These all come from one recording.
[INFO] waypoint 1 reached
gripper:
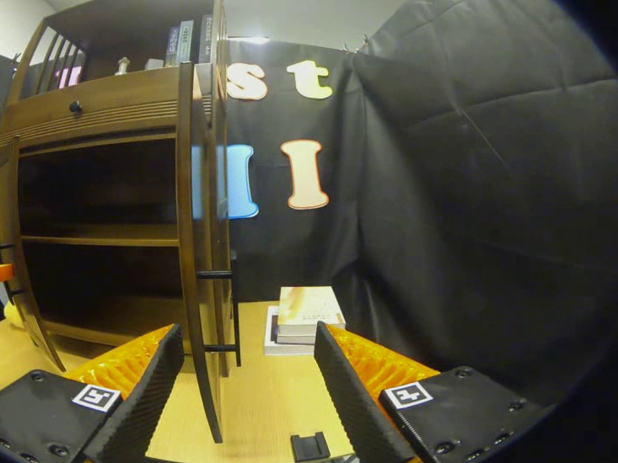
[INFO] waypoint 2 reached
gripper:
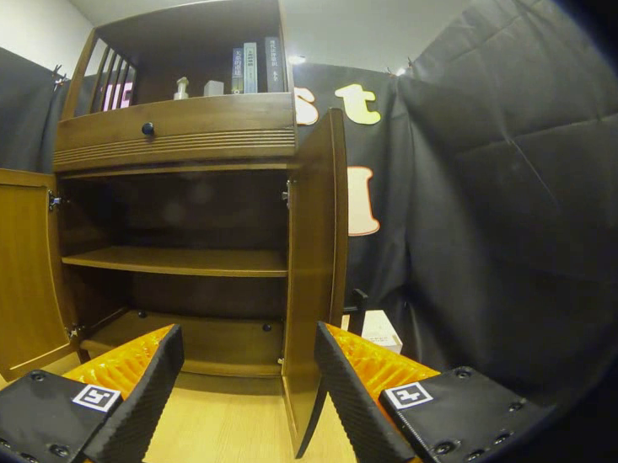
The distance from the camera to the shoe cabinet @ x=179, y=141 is 42 centimetres.
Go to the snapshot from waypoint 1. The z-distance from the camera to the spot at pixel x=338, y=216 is 114 centimetres.
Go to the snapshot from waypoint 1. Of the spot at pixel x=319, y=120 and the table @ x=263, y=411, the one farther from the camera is the spot at pixel x=319, y=120.
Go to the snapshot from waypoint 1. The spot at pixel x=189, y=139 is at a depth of 15 centimetres.
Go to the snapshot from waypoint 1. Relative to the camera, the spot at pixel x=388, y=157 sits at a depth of 92 centimetres.
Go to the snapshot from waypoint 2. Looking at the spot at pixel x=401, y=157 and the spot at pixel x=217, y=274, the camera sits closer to the spot at pixel x=217, y=274.
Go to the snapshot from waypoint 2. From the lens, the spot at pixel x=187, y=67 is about 70 centimetres away.
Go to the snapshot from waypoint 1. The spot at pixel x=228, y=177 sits 93 centimetres from the camera.
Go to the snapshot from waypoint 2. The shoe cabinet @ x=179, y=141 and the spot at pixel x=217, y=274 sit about 29 centimetres from each other.
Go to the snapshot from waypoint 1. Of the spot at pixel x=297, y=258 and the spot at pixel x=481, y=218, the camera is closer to the spot at pixel x=481, y=218.
